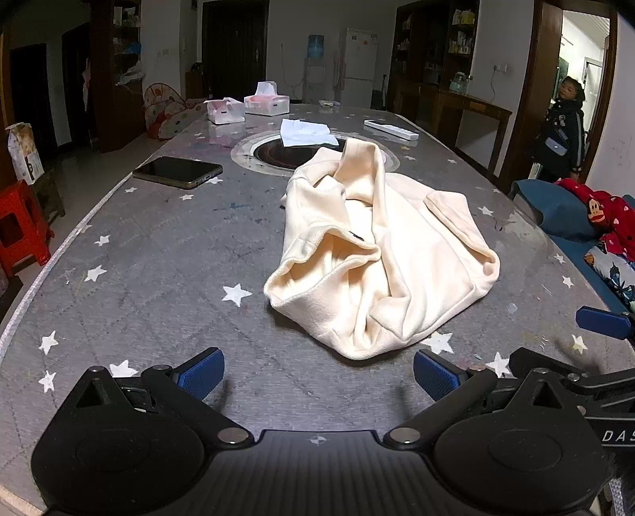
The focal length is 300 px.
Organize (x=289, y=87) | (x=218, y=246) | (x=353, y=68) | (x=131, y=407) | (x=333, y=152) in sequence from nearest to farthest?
(x=131, y=407), (x=218, y=246), (x=333, y=152), (x=353, y=68), (x=289, y=87)

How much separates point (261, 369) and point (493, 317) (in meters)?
0.196

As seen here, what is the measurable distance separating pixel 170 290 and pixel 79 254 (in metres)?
0.155

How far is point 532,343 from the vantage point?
0.671ft

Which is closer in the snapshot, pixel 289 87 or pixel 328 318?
pixel 328 318

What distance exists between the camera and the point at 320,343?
19.8cm

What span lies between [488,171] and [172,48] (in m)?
4.001

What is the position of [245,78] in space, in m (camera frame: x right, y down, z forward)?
(-1.138, -3.104, 3.698)

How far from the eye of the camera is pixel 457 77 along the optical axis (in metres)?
2.099

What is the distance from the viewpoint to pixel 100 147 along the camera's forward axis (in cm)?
261.3

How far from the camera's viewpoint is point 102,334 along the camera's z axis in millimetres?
183

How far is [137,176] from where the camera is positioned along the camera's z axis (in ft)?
1.326

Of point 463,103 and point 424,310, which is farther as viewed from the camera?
point 463,103

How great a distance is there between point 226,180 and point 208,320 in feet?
0.847

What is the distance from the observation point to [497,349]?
0.201 m

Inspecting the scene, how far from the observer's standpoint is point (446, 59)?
2475mm

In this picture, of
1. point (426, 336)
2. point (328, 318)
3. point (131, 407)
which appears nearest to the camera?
point (131, 407)

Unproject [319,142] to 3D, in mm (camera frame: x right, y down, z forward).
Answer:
(0, -278, 558)

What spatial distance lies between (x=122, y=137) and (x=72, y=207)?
1.643m

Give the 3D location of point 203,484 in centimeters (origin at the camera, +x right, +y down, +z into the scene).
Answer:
(-2.2, 3.9, 4.3)

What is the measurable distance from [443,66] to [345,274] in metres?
3.739

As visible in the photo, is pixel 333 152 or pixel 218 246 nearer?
pixel 218 246

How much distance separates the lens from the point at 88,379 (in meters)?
0.072
